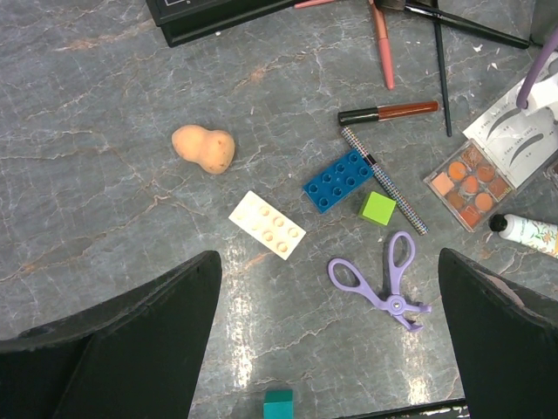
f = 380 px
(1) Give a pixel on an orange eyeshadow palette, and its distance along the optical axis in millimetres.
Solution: <471, 185>, 373 mm
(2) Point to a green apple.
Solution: I don't see the green apple anywhere in the frame.
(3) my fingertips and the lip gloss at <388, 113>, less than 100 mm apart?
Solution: No
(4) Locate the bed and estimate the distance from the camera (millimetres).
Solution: I'd need a view that shows the bed, and this one doesn't.
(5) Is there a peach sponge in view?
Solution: Yes
